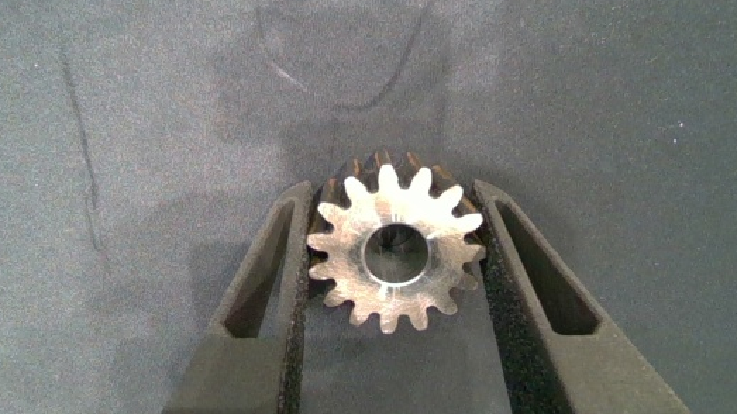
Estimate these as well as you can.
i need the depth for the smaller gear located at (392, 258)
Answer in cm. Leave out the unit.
10.6
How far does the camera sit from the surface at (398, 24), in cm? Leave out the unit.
11.5
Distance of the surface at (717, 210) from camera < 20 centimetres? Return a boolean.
true
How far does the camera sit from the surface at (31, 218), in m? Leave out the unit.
0.125
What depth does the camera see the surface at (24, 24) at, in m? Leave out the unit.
0.111
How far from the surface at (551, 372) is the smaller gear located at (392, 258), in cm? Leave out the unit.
4.4
